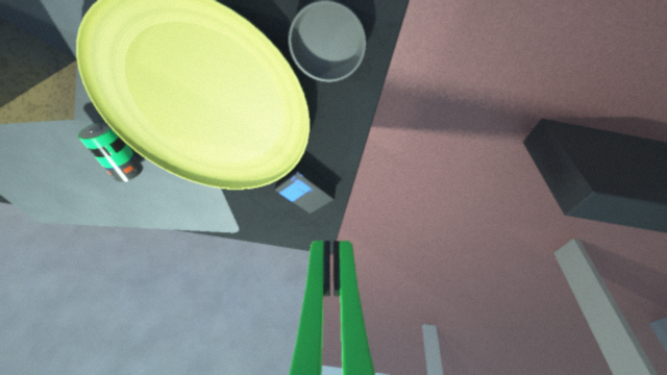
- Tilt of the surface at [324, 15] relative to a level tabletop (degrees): 0
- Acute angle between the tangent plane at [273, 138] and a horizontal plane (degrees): 2
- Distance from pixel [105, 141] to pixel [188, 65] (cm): 13.0
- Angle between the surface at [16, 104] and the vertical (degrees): 0
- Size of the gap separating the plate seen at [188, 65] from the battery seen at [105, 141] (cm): 0.8
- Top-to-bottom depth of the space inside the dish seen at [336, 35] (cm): 1.3
